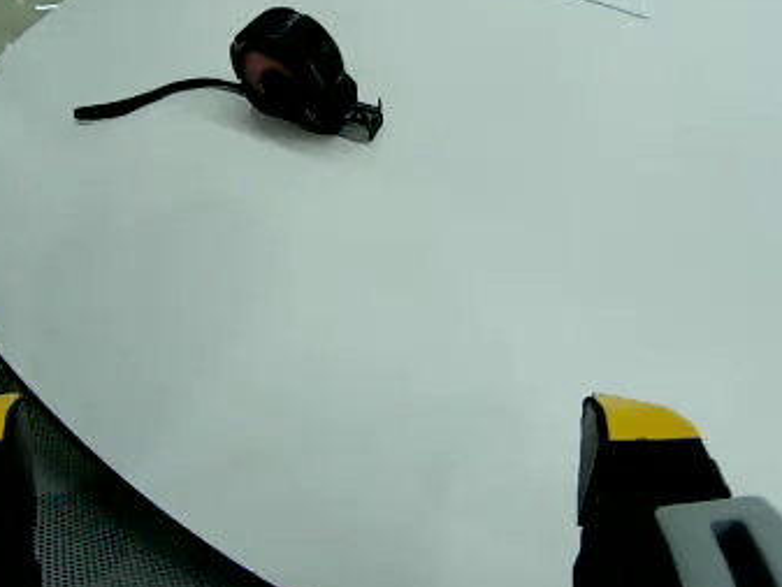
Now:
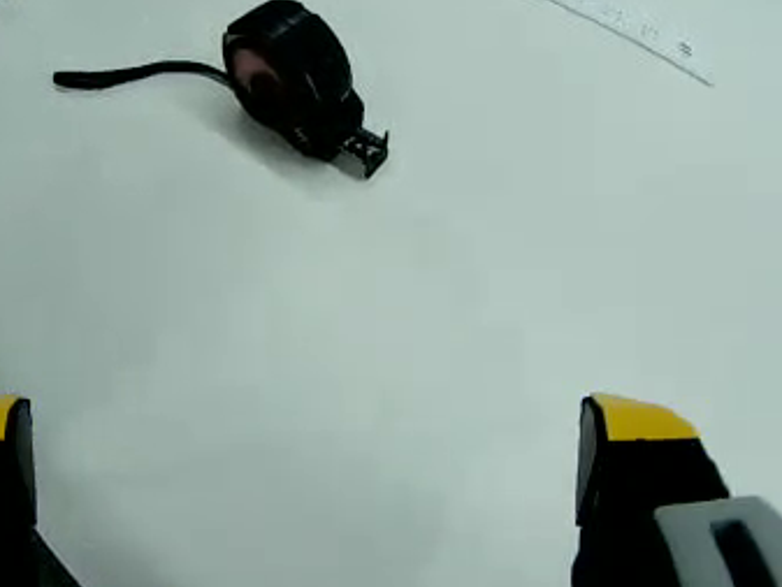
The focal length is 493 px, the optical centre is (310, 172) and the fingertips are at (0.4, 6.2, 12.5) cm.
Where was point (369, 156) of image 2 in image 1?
[370, 122]
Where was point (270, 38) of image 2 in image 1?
[273, 39]
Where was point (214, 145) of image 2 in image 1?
[235, 140]
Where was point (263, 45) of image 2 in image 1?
[268, 45]
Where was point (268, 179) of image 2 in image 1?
[287, 161]
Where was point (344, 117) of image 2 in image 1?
[342, 96]
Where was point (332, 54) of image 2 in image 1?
[326, 43]
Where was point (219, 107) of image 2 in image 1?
[232, 110]
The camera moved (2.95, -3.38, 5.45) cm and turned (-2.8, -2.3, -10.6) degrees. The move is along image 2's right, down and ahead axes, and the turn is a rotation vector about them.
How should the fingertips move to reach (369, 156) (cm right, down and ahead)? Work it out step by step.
Match in image 1: (370, 122)
Lens distortion: small
Without the rotation = (370, 122) rotated by (2.8, 2.3, 10.6) degrees = (401, 111)
Parallax in y = 111 - 156 = -45 px
Pixels from centre = 111 - 172 = -61 px
Depth = (focal length × move down - pixels from centre × move ahead) / parallax = (493 × (-3.38) - (-61) × 5.45) / (-45) = (-1666.34 - (-332.45)) / (-45) = -1333.89 / (-45) = 29.6 cm
Right of the camera = (x - centre x) × depth / focal length = (369 - 310) × 29.6 / 493 = 3.5 cm
Down from the camera = (y - centre y) × depth / focal length = (156 - 172) × 29.6 / 493 = -1.0 cm
From the fingertips = (right, down, depth) - fingertips = (3.5, -1.0, 29.6) - (0.4, 6.2, 12.5) = (3.1, -7.2, 17.1) cm
Would closing now pinch that exact spot? no
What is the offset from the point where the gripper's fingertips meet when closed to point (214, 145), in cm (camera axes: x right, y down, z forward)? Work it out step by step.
Match in image 1: (235, 140)
Lens distortion: small
Without the rotation = (235, 140) rotated by (2.8, 2.3, 10.6) degrees = (264, 105)
Parallax in x = 264 - 214 = 50 px
Pixels from centre = 264 - 310 = -46 px
Depth = (focal length × move right - pixels from centre × move ahead) / parallax = (493 × 2.95 - (-46) × 5.45) / 50 = (1454.35 - (-250.7)) / 50 = 1705.05 / 50 = 34.1 cm
Right of the camera ≈ -6.7 cm
Down from the camera ≈ -2.0 cm
From the fingertips = (right, down, depth) - fingertips = (-6.7, -2.0, 34.1) - (0.4, 6.2, 12.5) = (-7.1, -8.2, 21.6) cm
Would closing now pinch that exact spot? no
